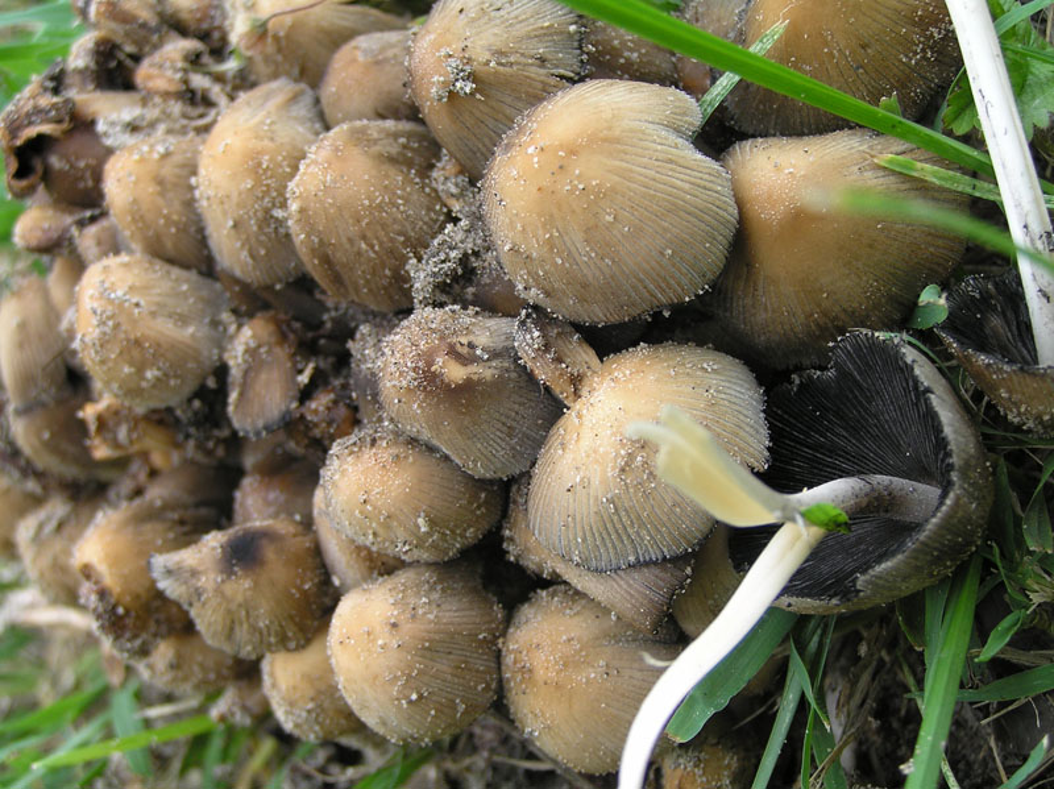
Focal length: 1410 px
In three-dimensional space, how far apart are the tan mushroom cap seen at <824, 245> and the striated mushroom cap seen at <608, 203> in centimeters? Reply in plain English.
They're about 2.4 cm apart.
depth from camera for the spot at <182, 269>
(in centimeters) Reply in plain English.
The depth is 19.6 cm.
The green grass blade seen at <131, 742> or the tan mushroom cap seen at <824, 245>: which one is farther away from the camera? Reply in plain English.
Farther: the green grass blade
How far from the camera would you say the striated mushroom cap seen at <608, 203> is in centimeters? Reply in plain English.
About 14.6 cm from the camera.
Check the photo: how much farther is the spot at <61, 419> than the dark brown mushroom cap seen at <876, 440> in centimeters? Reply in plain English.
Roughly 6.7 cm.
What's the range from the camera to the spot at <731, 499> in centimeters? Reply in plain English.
Roughly 12.7 cm from the viewpoint.
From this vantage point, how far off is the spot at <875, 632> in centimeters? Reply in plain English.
Approximately 16.8 cm.
